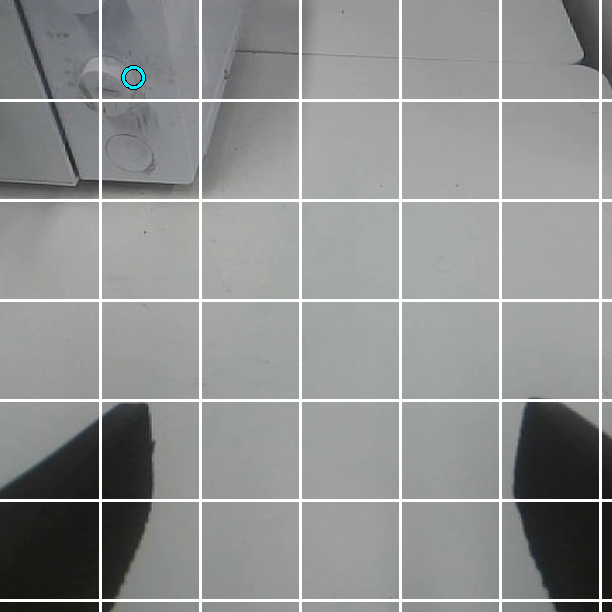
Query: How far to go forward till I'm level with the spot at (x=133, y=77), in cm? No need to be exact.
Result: Looking down the gripper's axis, the fingertips are behind the spot at (x=133, y=77) by 37cm.
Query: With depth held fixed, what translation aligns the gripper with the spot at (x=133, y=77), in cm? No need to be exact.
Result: The alignment correction needed for the spot at (x=133, y=77) in the tool frame is 13cm to the left and 5cm up.
